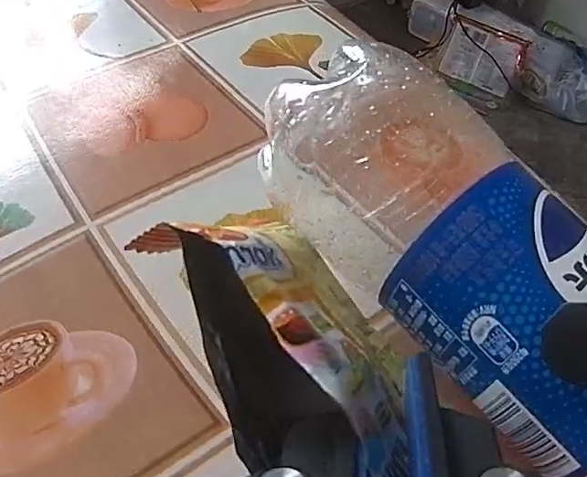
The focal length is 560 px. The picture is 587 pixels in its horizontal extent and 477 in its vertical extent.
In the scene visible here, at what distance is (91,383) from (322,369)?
0.335ft

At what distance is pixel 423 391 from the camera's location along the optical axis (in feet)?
0.346

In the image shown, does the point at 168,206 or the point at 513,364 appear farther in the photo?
the point at 168,206

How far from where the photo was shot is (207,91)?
0.274 metres

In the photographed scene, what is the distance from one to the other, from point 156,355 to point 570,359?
12.7cm

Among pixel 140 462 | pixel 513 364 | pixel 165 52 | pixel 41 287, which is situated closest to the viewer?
pixel 513 364

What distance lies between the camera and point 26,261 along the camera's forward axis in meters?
0.198

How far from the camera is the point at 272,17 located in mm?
326

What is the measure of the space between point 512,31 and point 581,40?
33.5cm

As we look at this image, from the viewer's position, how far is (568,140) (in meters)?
1.095

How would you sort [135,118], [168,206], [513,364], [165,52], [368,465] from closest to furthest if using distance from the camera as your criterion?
[368,465] → [513,364] → [168,206] → [135,118] → [165,52]

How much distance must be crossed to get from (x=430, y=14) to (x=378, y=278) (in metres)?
1.215

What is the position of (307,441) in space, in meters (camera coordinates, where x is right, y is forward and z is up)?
(0.002, 0.096, -0.036)

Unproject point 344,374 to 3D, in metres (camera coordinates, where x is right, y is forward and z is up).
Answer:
(0.009, 0.106, -0.026)

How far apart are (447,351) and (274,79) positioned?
0.623 feet

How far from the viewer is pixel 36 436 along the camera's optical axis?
0.157 m

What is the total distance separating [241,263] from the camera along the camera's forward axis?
10.8cm

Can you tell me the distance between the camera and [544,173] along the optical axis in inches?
39.77

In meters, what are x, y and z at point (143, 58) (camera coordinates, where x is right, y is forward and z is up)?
(-0.084, 0.288, 0.096)

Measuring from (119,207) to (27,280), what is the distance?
0.157 feet

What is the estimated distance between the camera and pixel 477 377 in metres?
0.133

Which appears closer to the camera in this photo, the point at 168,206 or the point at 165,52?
the point at 168,206

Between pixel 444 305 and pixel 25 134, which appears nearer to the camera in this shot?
pixel 444 305
